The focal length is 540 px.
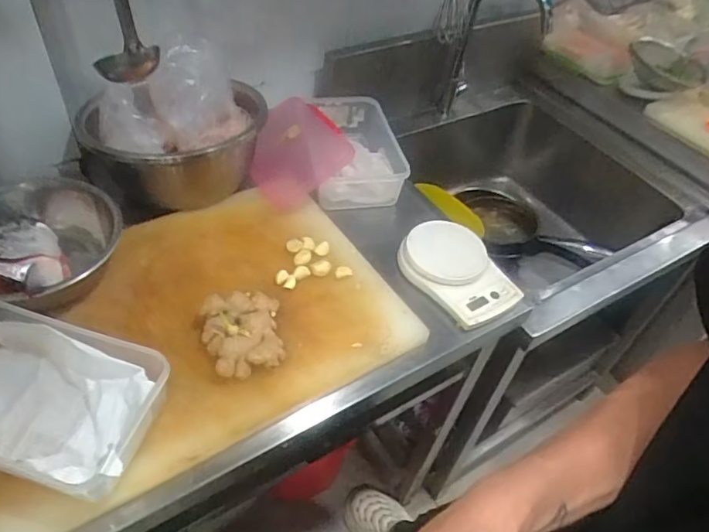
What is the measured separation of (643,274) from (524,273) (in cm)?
36.9

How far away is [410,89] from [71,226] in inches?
32.05

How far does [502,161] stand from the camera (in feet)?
4.881

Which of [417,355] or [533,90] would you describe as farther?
[533,90]

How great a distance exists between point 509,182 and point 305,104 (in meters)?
0.750

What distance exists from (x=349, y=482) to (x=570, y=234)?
83.9 centimetres

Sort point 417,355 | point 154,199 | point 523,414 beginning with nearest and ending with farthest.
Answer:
point 417,355 < point 154,199 < point 523,414

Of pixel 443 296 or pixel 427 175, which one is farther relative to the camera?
pixel 427 175

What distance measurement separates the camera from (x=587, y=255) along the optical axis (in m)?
1.311

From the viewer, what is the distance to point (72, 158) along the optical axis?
0.879 m

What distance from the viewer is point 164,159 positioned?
2.569 feet

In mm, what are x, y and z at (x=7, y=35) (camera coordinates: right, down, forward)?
(-488, -324, 751)

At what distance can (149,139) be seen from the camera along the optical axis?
0.803 meters

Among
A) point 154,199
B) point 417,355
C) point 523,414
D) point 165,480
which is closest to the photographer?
point 165,480

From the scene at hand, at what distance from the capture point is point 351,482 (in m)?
1.382

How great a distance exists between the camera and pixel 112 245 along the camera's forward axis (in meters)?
0.747

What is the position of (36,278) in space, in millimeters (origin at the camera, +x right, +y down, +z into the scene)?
(-411, 17, 691)

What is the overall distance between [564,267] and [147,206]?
0.979 m

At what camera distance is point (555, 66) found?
1.362 meters

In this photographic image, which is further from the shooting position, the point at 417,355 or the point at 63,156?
the point at 63,156

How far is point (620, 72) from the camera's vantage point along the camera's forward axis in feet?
4.447

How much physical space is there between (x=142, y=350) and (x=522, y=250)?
98.5 centimetres

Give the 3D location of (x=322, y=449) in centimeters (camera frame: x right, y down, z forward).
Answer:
(-4.8, 27.1, 80.0)
